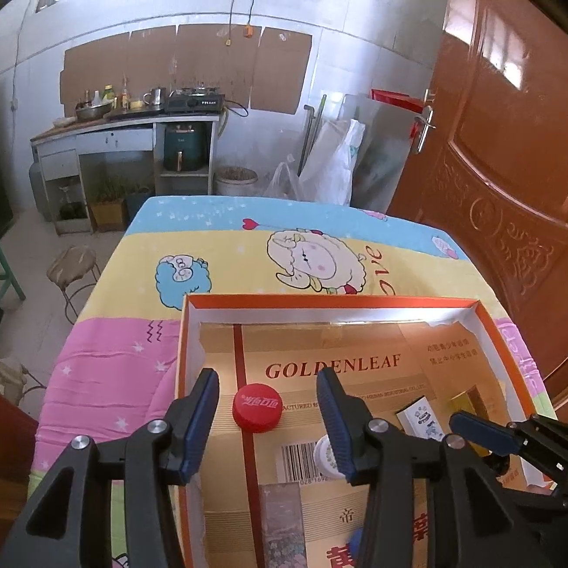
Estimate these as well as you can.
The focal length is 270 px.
[request] The red cap at (256, 403) less wide than 0.01m? Answer yes or no.
[reply] no
[request] dist the red cap at (256, 403) to the orange-rimmed box at (389, 350) in meters? Leave out the unit.
[reply] 0.125
[request] closer to camera: the orange-rimmed box at (389, 350) or the red cap at (256, 403)?
[reply] red cap
